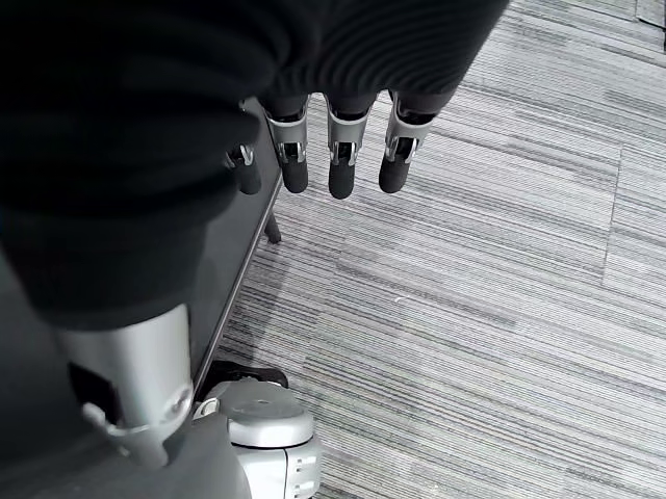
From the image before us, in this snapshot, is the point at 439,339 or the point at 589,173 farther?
the point at 589,173

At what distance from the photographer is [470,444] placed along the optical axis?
0.54 m

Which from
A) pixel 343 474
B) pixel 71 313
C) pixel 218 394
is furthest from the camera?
pixel 343 474

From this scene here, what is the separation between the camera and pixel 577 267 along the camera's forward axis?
0.59 meters

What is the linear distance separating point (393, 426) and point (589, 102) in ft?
2.39

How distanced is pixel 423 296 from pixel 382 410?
0.669ft

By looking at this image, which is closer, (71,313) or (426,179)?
(71,313)

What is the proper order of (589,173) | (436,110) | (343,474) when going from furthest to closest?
1. (589,173)
2. (343,474)
3. (436,110)

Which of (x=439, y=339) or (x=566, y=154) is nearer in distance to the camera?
(x=439, y=339)

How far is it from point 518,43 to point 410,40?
0.84 meters

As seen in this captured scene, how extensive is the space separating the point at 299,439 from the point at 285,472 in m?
0.03

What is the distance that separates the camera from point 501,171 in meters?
0.63

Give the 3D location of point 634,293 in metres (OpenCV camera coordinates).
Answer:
(0.552, 0.051, 0.575)

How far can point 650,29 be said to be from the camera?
68.4cm

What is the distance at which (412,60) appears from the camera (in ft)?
0.24

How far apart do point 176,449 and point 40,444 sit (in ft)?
0.28

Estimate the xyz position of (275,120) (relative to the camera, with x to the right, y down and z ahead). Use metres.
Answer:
(-0.018, -0.061, 0.139)

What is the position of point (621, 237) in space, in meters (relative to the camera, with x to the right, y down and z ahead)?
(0.550, -0.049, 0.597)

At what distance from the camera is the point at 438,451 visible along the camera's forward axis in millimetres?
534

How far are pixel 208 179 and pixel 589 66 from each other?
3.017ft

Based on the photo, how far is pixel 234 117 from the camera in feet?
0.21

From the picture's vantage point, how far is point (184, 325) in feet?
0.27

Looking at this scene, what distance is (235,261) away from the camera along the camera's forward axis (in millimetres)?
341
